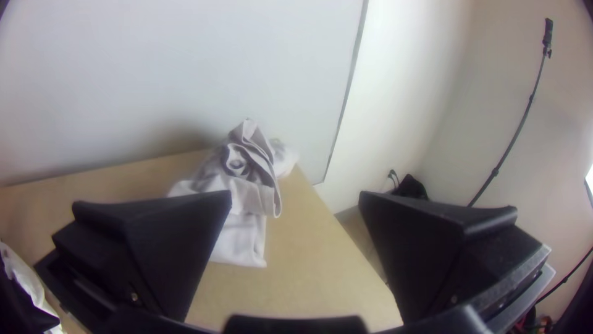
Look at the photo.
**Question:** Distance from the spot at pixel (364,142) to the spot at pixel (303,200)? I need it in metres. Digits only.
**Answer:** 0.645

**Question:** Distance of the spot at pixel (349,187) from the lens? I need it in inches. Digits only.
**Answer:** 44.3

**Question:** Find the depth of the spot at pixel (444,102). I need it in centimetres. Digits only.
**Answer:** 113.1

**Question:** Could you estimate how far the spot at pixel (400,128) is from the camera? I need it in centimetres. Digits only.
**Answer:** 103.6

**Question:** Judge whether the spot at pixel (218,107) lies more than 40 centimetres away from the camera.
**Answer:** Yes.

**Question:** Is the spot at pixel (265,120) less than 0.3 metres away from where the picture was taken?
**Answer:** No.

